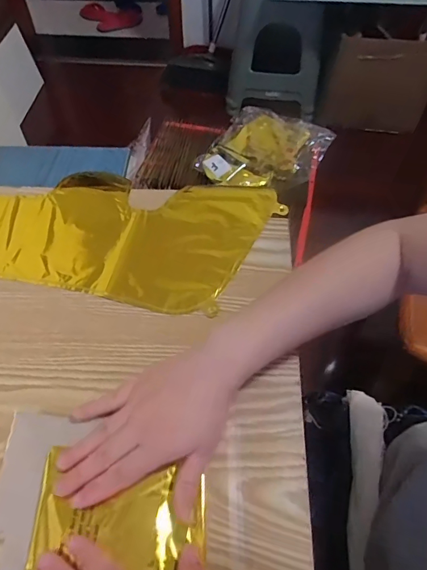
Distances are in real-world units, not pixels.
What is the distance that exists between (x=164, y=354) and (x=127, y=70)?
213.7cm

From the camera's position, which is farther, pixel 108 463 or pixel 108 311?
pixel 108 311

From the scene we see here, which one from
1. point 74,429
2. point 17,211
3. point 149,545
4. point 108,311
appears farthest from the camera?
point 17,211

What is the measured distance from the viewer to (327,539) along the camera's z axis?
0.483m

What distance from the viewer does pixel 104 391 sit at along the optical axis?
0.398m

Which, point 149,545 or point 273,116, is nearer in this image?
point 149,545

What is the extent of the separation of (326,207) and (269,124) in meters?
0.745

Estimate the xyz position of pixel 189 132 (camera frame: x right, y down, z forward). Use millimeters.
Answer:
(-53, -343, 949)

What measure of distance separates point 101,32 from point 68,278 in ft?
7.636

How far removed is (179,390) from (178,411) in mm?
16

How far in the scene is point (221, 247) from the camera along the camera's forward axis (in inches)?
19.35

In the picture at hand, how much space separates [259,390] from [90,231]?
0.250 meters

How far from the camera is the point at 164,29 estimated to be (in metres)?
2.348

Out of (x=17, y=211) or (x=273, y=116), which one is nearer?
(x=17, y=211)

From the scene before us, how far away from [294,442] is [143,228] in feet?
0.881

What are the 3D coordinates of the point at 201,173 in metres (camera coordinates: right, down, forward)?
(-0.025, -0.230, 0.874)

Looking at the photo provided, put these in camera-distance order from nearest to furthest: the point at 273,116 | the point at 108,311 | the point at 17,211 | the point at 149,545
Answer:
the point at 149,545
the point at 108,311
the point at 17,211
the point at 273,116

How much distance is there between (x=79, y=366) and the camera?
1.349ft

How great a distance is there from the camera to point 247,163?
0.882 metres

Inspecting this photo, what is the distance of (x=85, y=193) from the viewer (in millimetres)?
515

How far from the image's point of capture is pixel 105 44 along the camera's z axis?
2.171 metres

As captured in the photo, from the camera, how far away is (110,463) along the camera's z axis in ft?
1.139

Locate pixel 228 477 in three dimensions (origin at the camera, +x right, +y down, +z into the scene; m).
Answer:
(0.011, 0.148, 0.363)
